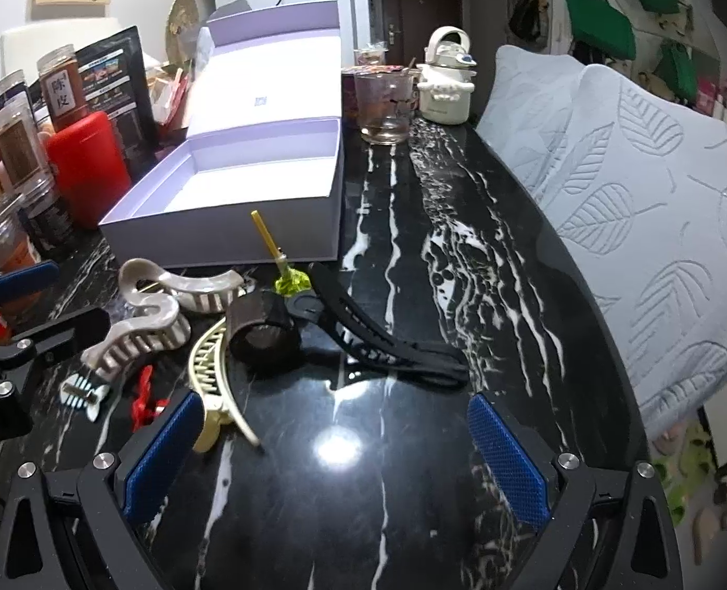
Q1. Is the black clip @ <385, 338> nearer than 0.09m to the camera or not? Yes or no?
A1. no

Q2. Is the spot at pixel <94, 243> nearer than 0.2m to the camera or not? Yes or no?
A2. no

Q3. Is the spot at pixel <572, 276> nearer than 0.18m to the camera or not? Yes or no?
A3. no

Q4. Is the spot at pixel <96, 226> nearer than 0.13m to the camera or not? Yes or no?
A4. no

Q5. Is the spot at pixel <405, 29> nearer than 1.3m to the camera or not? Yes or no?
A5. no

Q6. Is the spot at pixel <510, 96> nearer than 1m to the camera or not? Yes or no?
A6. yes

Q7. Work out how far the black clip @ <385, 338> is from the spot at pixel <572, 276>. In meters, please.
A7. approx. 0.192m

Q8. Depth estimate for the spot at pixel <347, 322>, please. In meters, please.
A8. approx. 0.169m

